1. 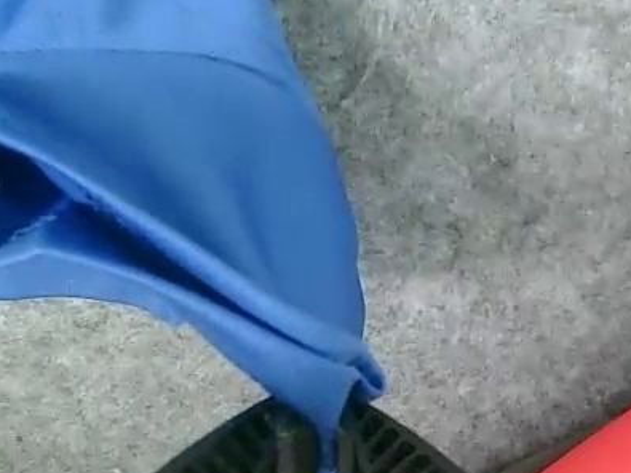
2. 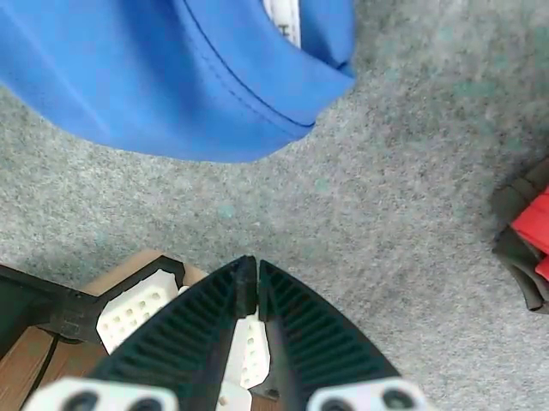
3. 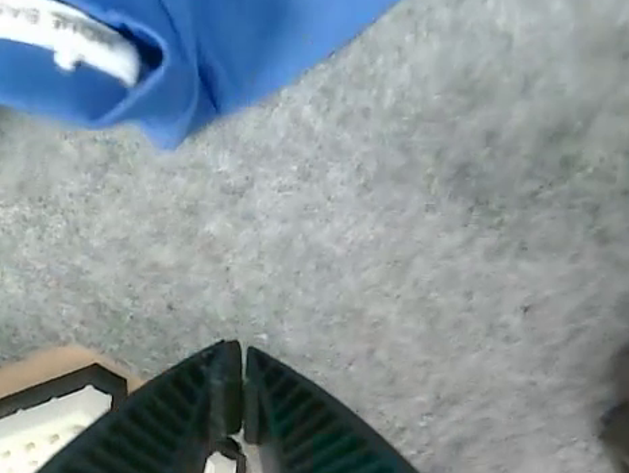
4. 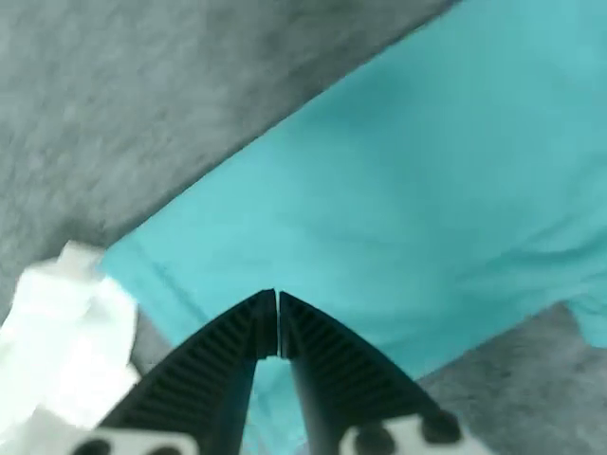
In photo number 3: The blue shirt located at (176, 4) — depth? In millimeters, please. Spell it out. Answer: one hundred fifty-six millimetres
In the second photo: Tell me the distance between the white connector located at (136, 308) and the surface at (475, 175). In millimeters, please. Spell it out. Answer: one hundred ninety-six millimetres
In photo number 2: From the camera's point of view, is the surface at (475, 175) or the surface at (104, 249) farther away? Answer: the surface at (104, 249)
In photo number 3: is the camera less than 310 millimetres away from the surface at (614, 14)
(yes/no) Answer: yes
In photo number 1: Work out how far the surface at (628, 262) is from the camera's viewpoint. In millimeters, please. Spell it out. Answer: two hundred twenty-nine millimetres
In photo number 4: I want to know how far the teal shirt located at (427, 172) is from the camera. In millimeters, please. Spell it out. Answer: two hundred ten millimetres
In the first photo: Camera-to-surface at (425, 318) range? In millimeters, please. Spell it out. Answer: two hundred thirty-five millimetres
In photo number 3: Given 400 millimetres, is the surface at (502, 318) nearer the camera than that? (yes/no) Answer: yes
